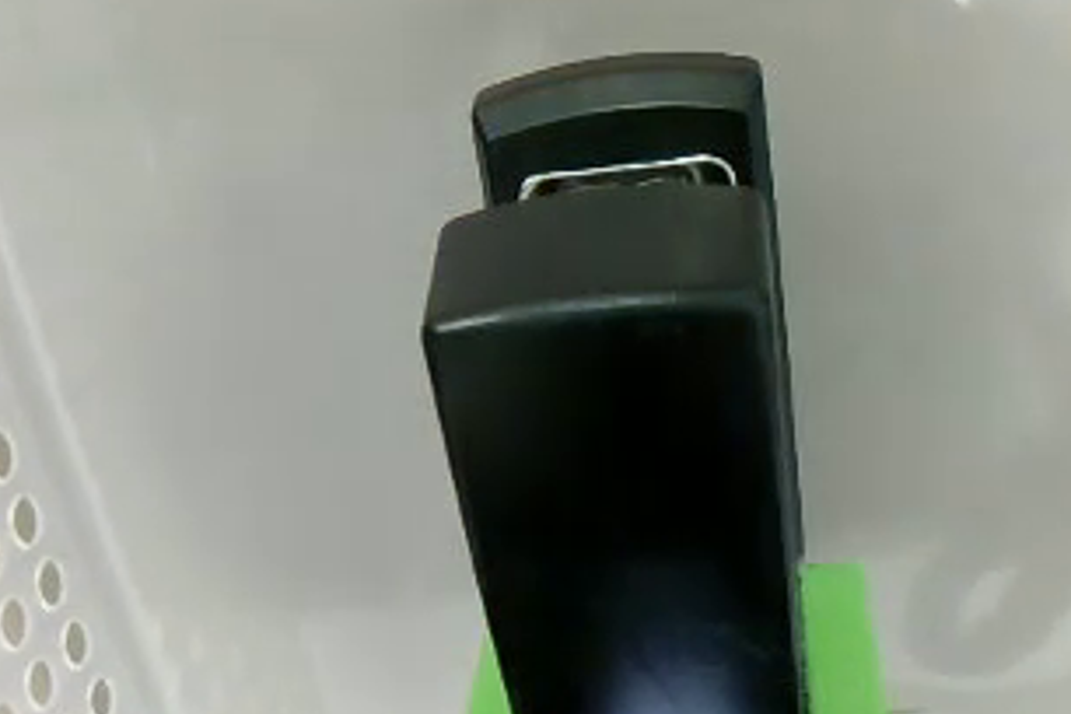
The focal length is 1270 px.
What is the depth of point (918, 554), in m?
0.185
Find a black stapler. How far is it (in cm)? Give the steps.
Location: (621, 649)
Endpoints: (470, 556), (801, 528)
Size in pixels = sqrt((801 - 470)^2 + (556 - 528)^2) = 332 px
Real size ≈ 2.7 cm
Distance = focal length * real size / size in pixels = 1270 * 2.7 / 332 = 10.3 cm
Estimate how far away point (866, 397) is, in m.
0.178
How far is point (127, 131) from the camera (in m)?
0.178
